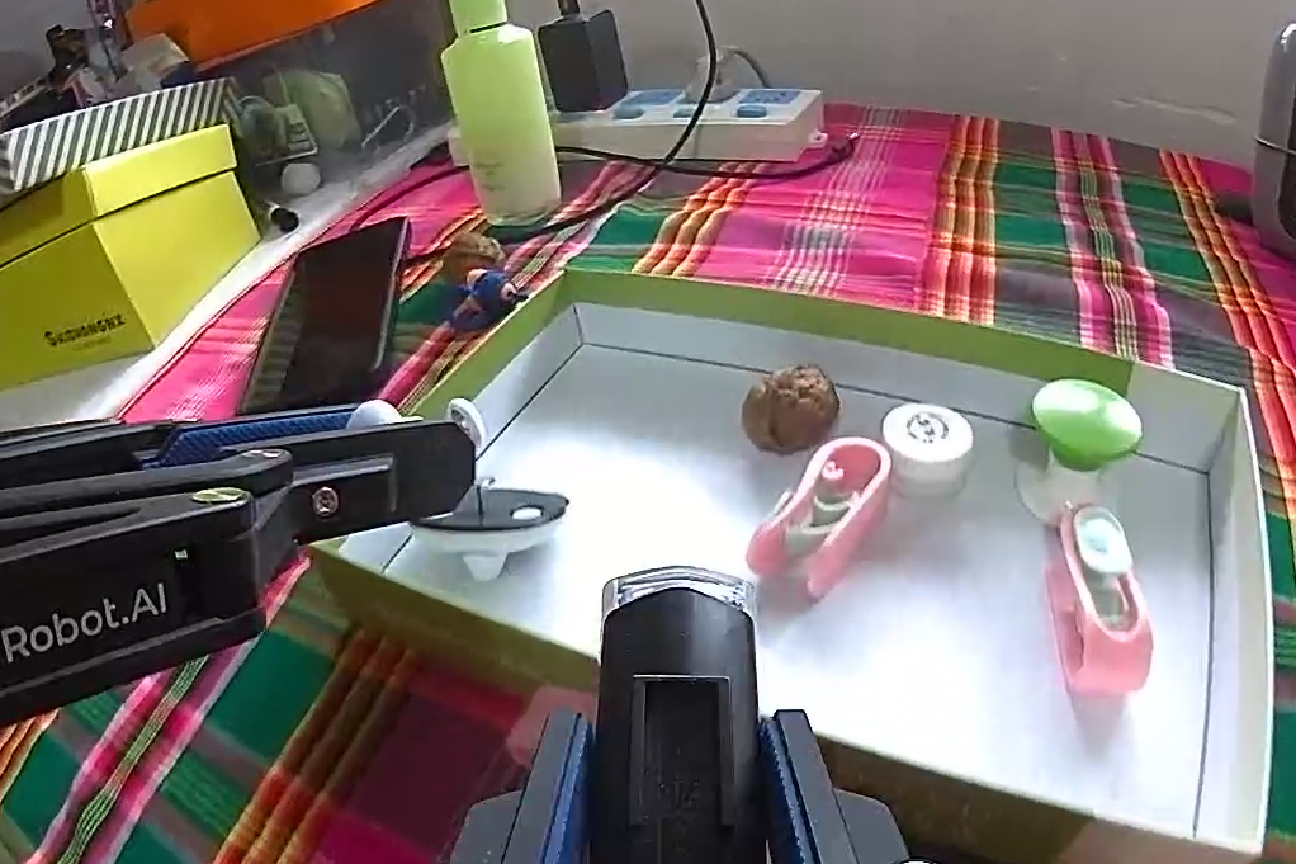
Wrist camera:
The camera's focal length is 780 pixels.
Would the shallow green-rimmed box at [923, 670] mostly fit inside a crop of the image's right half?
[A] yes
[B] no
A
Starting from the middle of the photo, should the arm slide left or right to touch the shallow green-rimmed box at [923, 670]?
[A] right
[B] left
A
